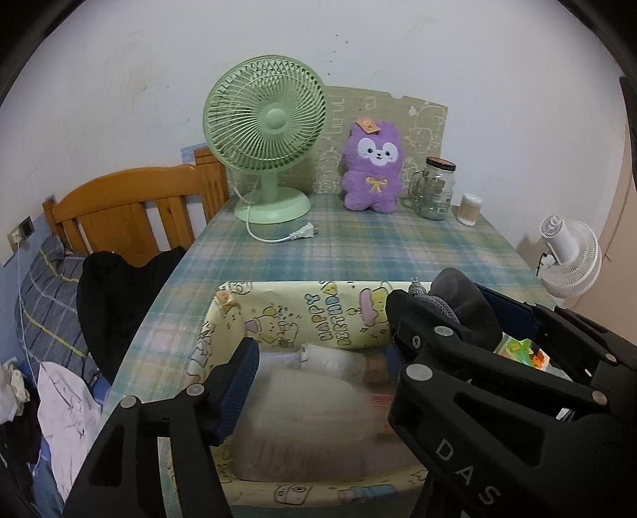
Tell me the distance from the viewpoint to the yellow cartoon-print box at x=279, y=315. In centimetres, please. approx. 20.6 centimetres
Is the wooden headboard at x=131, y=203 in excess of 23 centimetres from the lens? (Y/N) Y
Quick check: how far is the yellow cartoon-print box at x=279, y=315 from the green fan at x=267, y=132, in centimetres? approx. 29.3 centimetres
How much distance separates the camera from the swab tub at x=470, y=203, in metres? approx. 0.498 metres
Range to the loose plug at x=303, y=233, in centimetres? approx. 42.7 centimetres
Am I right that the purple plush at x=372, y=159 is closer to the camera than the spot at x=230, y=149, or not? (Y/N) N
